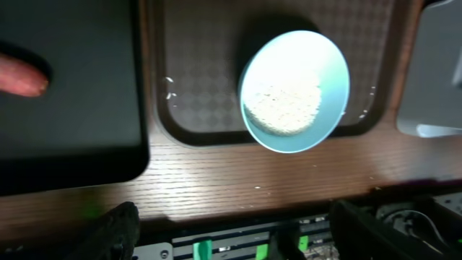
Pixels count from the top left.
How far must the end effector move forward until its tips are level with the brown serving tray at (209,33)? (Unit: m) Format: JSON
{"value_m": 0.18}
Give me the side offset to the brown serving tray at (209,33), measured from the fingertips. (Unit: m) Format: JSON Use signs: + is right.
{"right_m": -0.02}
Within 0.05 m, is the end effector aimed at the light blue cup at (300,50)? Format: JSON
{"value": false}
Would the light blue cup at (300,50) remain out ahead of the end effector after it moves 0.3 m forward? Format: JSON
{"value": false}
